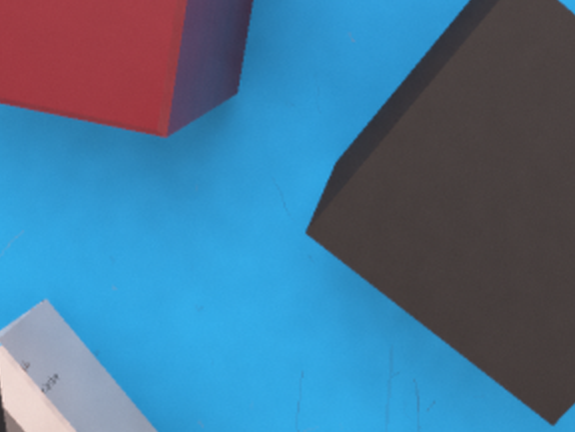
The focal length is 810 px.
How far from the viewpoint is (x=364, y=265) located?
0.454 ft

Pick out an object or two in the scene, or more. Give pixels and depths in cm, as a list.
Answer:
- cube (532, 197): 13.1 cm

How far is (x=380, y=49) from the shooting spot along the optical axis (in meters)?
0.182

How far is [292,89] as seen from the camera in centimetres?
18.8

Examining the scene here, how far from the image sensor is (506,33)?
0.124 metres

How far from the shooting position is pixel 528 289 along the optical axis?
0.443ft

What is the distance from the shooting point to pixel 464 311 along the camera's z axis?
138mm

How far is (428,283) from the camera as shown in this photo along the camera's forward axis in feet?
0.451

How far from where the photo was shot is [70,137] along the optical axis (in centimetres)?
19.9
